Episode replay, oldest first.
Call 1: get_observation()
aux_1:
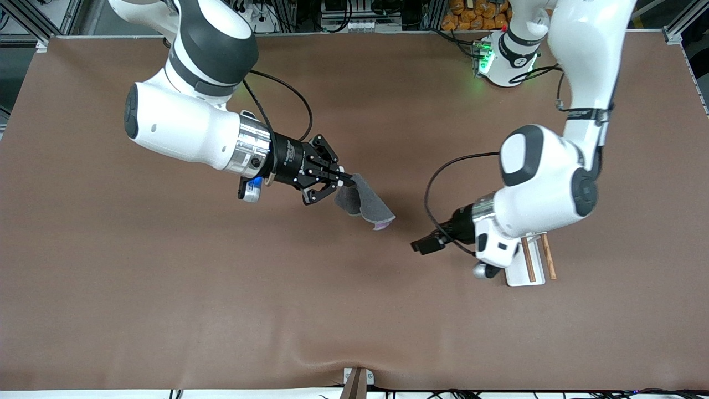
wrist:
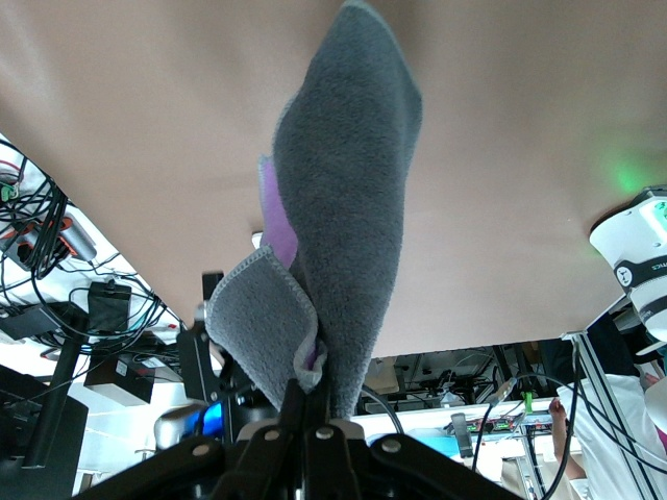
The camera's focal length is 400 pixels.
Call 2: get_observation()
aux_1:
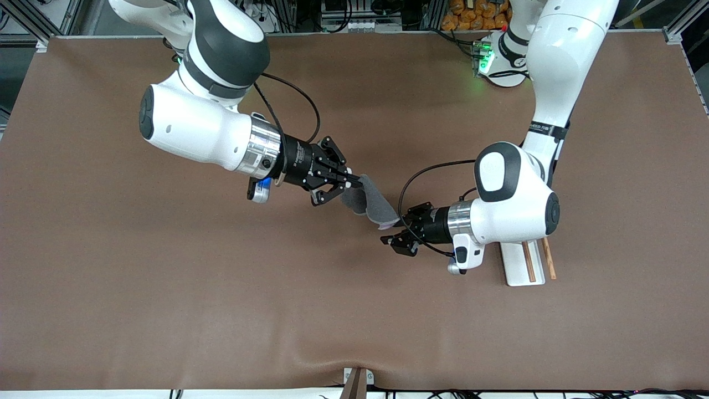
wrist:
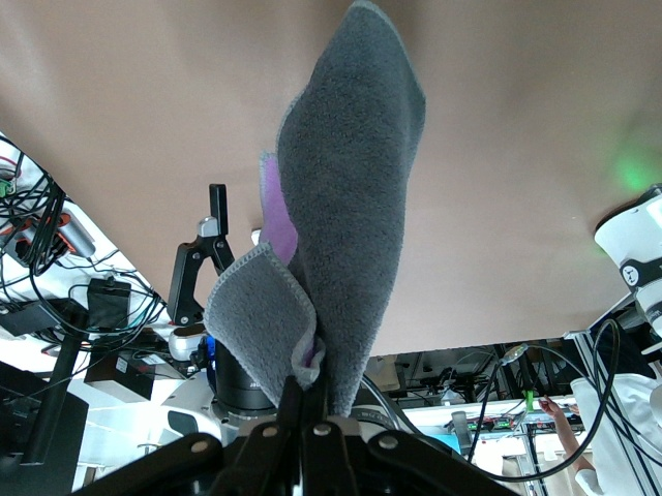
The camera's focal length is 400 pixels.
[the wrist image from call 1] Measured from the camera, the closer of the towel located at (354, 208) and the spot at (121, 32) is the towel located at (354, 208).
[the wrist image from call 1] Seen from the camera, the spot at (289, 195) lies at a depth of 19.0 cm.
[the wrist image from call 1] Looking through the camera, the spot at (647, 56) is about 51.3 cm away.
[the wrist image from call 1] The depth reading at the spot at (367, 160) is 19.1 cm.
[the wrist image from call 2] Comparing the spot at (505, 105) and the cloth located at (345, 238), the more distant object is the spot at (505, 105).
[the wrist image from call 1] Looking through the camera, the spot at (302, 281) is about 17.5 cm away.
